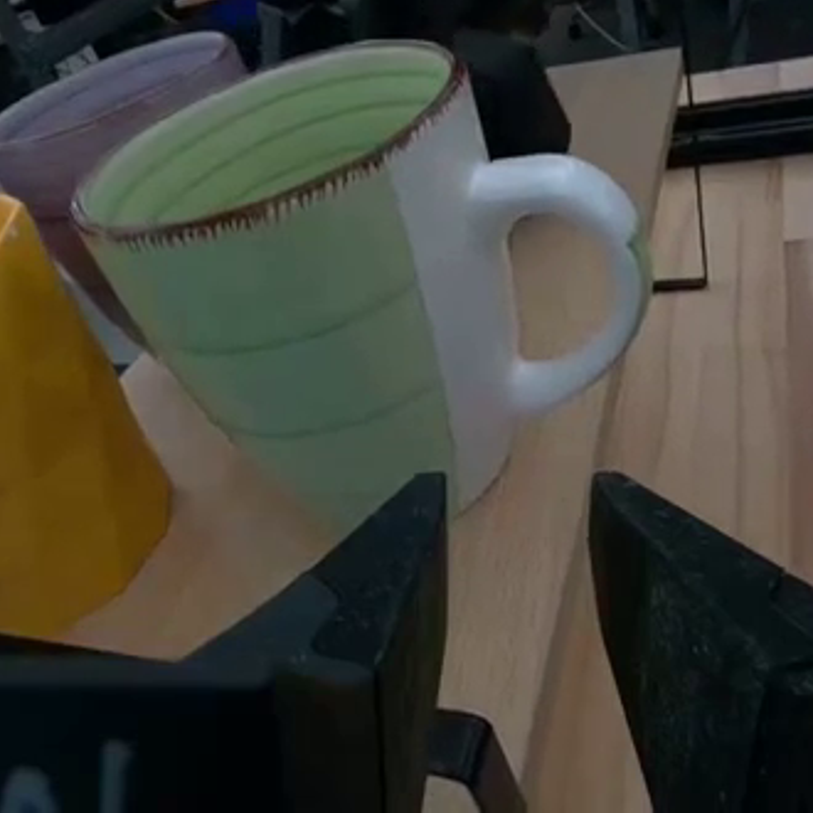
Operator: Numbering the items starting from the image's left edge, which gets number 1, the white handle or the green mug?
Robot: the green mug
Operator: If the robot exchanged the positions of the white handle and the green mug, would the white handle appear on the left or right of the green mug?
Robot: left
